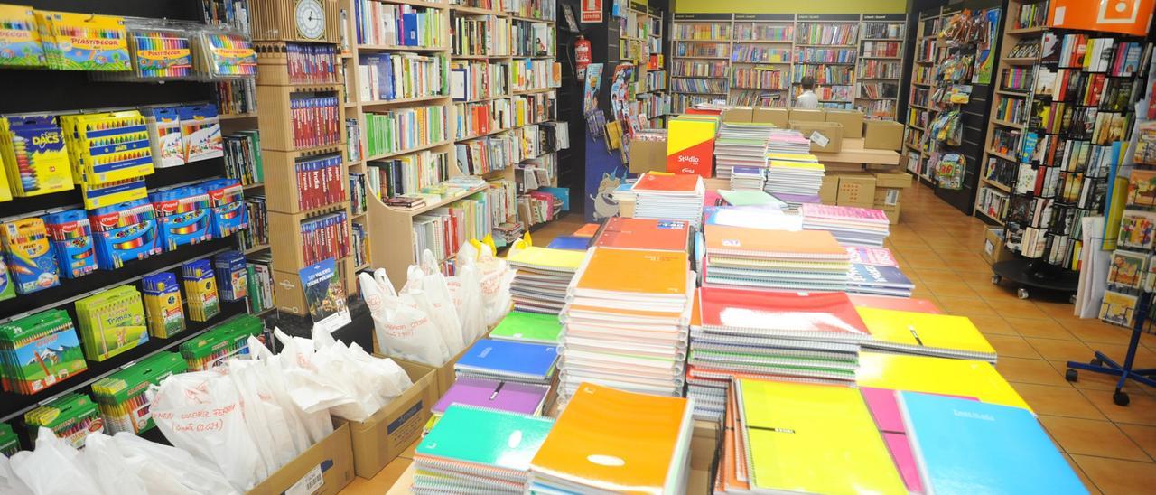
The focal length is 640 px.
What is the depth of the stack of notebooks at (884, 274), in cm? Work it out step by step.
Opposite edges: (847, 284), (914, 284)
True size ≈ 21.4 cm
Apparent size = 914 - 847 = 67 px
Distance = focal length * true size / apparent size = 640 * 21.4 / 67 = 204.4 cm
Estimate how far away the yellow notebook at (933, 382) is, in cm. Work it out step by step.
Opposite edges: (856, 371), (1018, 394)
True size ≈ 37.1 cm
Apparent size = sqrt((1018 - 856)^2 + (394 - 371)^2) = 164 px
Distance = focal length * true size / apparent size = 640 * 37.1 / 164 = 144.8 cm
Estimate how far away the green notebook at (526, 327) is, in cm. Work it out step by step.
Opposite edges: (498, 323), (562, 330)
True size ≈ 18.6 cm
Apparent size = sqrt((562 - 498)^2 + (330 - 323)^2) = 64 px
Distance = focal length * true size / apparent size = 640 * 18.6 / 64 = 186.0 cm
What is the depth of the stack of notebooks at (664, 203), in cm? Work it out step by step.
Opposite edges: (631, 190), (705, 190)
True size ≈ 29.6 cm
Apparent size = 705 - 631 = 74 px
Distance = focal length * true size / apparent size = 640 * 29.6 / 74 = 256.0 cm
